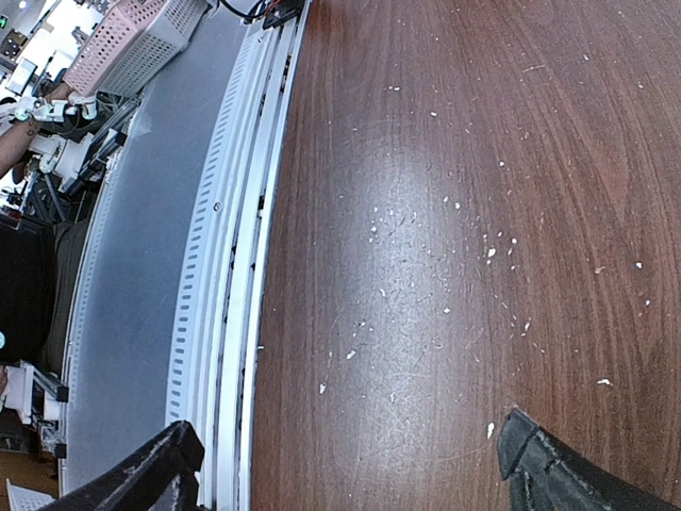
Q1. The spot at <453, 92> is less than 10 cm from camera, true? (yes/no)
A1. no

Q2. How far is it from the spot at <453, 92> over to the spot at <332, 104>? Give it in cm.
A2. 12.2 cm

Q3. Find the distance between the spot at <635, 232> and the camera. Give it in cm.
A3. 16.0 cm

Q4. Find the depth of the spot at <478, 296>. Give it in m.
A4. 0.203 m

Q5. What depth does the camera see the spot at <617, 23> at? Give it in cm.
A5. 19.0 cm

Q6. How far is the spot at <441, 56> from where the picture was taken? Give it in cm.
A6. 27.5 cm

